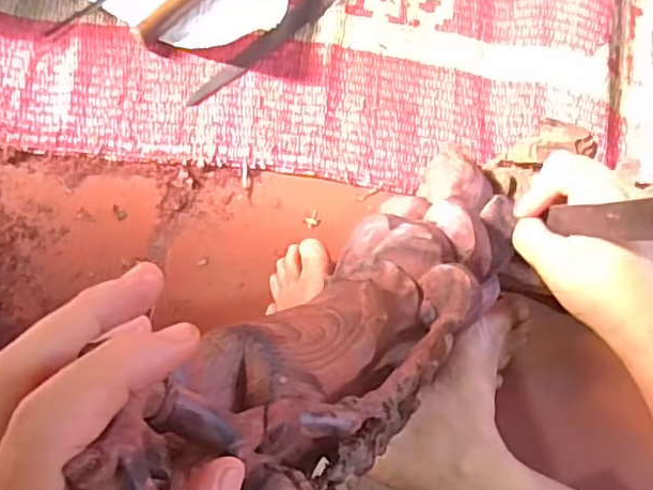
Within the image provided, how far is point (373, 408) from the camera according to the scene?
0.305 metres

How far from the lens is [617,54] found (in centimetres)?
62.2

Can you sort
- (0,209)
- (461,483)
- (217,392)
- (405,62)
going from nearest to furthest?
(217,392) → (461,483) → (0,209) → (405,62)

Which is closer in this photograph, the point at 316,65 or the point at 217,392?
the point at 217,392

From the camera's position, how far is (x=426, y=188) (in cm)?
50.7

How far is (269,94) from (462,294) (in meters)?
0.267

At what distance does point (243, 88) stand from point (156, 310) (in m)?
0.217

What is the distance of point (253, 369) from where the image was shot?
275 mm

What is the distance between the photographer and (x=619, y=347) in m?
0.345

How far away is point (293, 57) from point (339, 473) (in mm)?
411

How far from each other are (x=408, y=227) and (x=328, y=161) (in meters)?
0.153

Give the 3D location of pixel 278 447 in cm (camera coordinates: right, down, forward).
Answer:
(-1.9, 7.9, 24.6)

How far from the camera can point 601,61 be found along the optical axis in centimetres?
60.7

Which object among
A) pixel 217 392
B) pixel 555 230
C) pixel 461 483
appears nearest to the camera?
pixel 217 392

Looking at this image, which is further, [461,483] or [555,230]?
[461,483]

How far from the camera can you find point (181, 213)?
0.567m

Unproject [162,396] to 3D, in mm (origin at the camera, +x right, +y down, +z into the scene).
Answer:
(-52, 48, 198)

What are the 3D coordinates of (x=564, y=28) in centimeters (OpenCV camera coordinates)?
(22.6, -20.6, 61.1)

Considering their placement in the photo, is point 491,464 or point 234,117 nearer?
point 491,464

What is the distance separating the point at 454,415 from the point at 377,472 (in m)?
0.070

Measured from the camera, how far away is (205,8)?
587mm

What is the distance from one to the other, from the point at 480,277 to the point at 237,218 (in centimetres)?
22.2

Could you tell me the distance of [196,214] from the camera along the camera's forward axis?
56.9 centimetres
